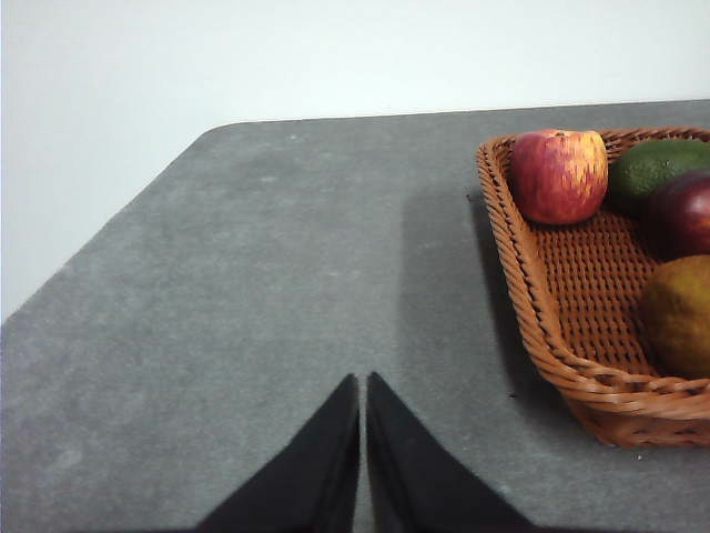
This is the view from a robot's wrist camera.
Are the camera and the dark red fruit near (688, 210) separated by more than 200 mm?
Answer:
Yes
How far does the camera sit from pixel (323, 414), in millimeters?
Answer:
100 mm
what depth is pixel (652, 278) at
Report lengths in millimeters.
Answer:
266 mm
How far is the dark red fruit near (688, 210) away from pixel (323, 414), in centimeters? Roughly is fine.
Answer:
30 cm
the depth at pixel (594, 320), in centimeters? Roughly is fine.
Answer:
30 cm
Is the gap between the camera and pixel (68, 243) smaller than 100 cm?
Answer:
Yes
